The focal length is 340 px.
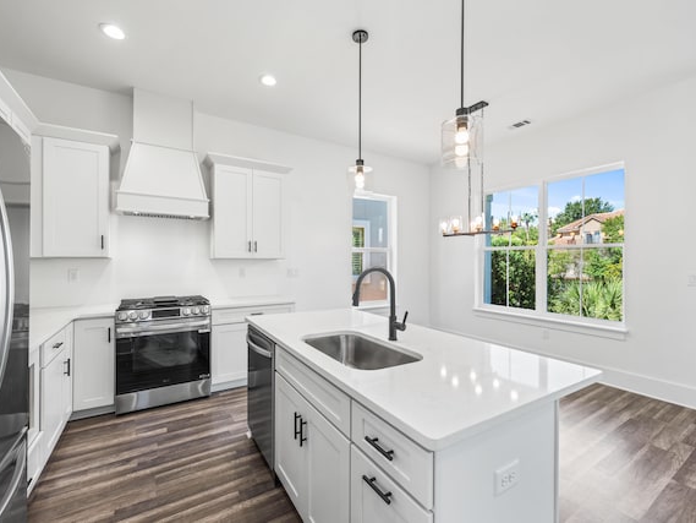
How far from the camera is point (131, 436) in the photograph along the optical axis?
257cm

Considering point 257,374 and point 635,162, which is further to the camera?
point 635,162

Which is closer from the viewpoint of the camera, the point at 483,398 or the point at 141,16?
the point at 483,398

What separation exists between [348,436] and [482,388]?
0.52 metres

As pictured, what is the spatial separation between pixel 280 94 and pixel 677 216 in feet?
13.2

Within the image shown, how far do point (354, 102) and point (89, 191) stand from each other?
8.66 ft

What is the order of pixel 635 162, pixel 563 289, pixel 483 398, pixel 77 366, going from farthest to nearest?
1. pixel 563 289
2. pixel 635 162
3. pixel 77 366
4. pixel 483 398

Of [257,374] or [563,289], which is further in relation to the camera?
[563,289]

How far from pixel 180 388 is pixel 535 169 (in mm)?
4777

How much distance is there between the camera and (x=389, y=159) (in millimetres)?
5425

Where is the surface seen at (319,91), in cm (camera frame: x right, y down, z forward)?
(-28, -169, 336)

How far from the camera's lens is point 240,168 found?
3.67m

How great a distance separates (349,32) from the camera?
2.50m

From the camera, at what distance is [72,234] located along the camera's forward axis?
2.91 metres

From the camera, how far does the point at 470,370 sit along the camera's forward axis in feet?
4.61

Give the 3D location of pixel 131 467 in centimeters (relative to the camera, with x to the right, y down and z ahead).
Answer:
(-142, 134, 220)

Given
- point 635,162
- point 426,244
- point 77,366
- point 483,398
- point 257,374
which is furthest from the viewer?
point 426,244

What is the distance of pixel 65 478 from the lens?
2.07m

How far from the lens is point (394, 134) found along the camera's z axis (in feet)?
14.7

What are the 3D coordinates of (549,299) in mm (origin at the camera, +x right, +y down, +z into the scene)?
(2599, 490, 4388)

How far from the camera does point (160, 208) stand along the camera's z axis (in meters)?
3.21

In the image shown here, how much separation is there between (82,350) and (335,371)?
2.57 m

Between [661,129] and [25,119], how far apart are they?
551 cm
